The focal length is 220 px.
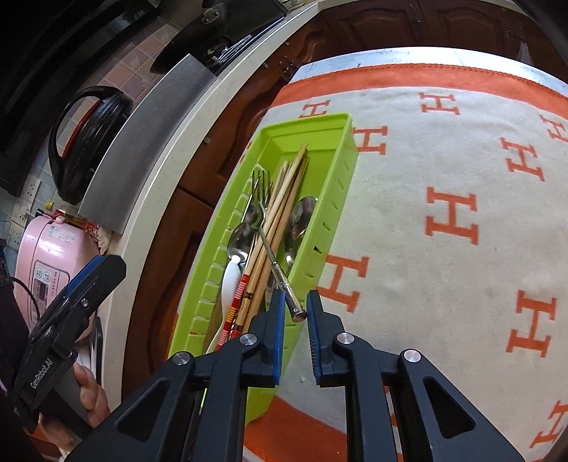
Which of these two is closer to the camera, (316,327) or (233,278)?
(316,327)

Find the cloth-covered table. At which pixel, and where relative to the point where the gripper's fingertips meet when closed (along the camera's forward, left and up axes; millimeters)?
(444, 213), offset (14, -120, 61)

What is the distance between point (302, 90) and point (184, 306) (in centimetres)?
37.9

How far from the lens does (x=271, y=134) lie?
24.1 cm

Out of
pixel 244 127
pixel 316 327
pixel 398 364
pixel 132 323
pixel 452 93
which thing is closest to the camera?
pixel 398 364

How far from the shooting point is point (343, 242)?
184mm

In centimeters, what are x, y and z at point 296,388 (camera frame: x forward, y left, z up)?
(15.7, -0.2, -12.4)

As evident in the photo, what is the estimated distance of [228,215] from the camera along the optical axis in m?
0.23

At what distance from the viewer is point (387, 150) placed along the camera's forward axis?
19.0 cm

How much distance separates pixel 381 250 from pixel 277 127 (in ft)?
0.58

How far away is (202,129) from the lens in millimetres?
291

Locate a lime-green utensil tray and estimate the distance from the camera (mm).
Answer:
(341, 171), 176 mm

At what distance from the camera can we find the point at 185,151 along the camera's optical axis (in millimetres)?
280

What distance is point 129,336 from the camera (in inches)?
10.25

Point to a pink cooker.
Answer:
[50,263]

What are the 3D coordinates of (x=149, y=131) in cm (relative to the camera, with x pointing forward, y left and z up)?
(26.6, 23.8, 18.6)

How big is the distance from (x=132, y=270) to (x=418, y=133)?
395 millimetres

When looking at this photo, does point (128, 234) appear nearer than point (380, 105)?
No

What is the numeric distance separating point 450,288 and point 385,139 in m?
0.16

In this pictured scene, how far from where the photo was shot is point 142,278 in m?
0.28

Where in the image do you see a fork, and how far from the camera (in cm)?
(260, 206), 22.1 cm

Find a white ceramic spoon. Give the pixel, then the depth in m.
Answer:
[231,281], 0.197 m
